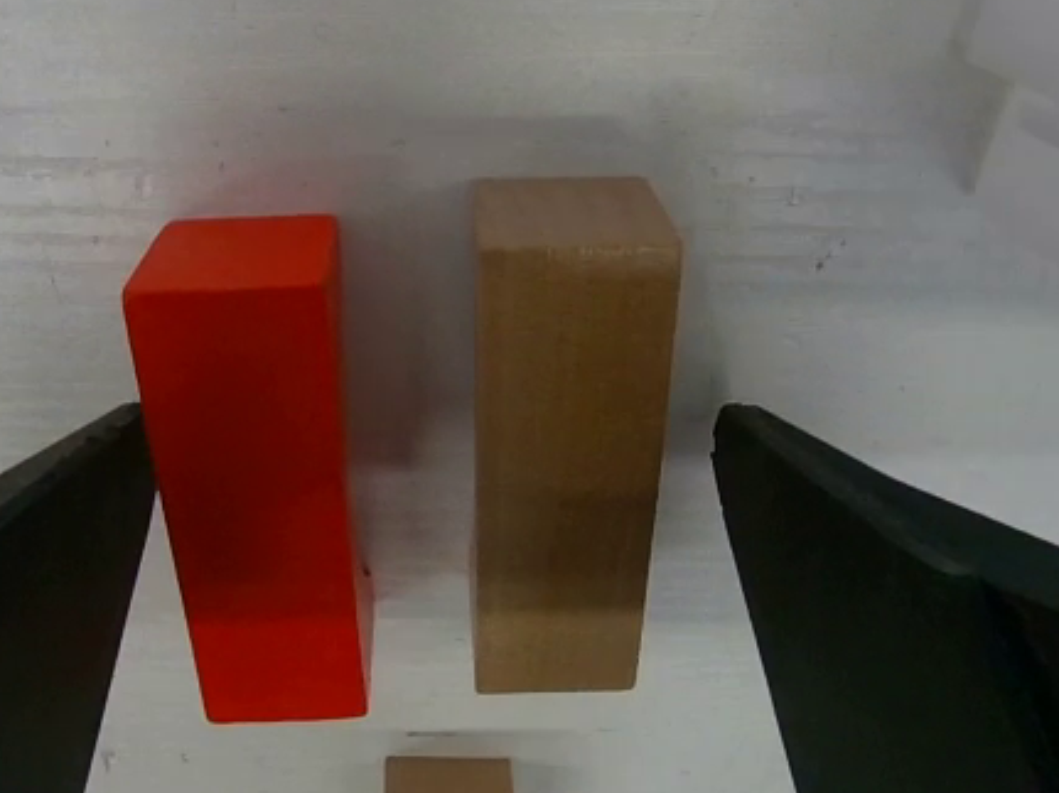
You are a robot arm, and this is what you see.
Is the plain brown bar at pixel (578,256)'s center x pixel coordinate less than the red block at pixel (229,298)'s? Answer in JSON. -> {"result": "no"}
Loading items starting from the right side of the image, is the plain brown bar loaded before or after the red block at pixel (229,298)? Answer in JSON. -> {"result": "before"}
